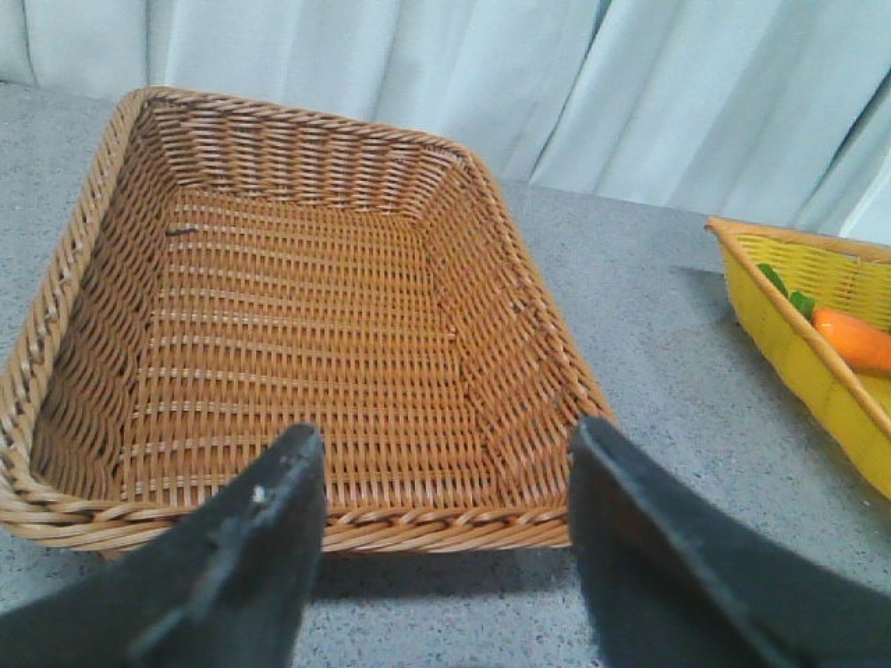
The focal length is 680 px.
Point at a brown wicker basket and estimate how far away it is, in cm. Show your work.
Pixel: (84, 350)
Edge pixels: (25, 321), (561, 321)
Apparent size = 561 − 25 = 536 px
Actual size ≈ 24.6 cm
Depth = focal length × actual size ÷ apparent size = 680 × 24.6 ÷ 536 = 31.2 cm
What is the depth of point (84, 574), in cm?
25.9
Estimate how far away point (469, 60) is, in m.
0.576
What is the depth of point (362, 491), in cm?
30.9
